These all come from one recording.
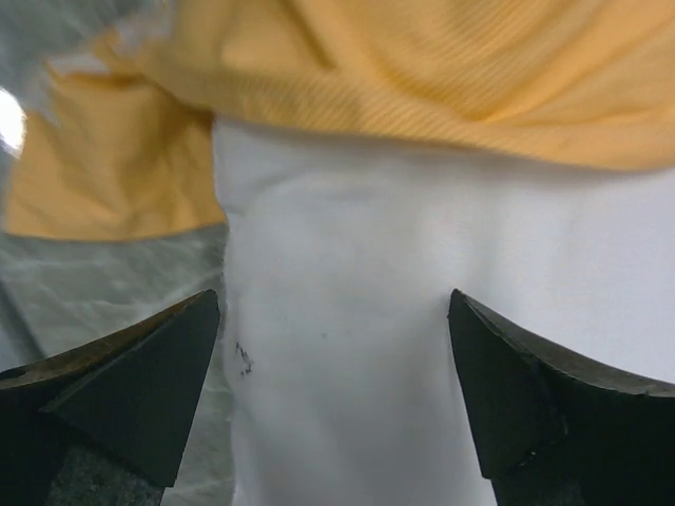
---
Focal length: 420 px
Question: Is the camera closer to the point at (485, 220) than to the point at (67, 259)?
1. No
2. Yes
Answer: 2

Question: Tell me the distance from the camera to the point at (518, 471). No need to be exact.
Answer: 4 inches

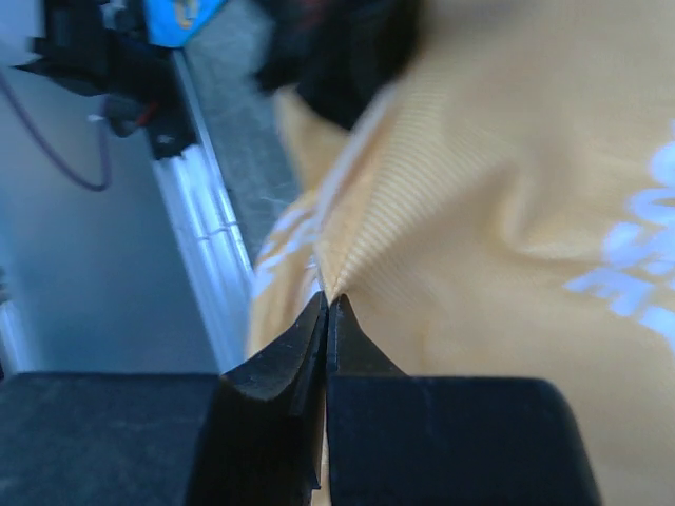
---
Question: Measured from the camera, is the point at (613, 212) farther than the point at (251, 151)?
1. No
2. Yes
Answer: 1

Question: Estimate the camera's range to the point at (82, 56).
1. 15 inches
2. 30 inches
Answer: 1

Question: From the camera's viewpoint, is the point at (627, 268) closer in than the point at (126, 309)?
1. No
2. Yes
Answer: 2

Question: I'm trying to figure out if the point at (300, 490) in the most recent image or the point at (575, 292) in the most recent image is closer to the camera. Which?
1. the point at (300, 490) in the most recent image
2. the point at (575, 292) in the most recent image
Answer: 1

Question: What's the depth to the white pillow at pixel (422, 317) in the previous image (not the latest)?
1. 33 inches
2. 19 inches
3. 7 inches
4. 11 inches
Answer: 3

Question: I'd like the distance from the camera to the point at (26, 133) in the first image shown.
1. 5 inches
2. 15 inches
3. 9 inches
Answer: 3

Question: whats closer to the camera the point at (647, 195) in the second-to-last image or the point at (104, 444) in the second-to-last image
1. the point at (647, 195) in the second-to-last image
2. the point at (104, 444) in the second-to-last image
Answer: 2

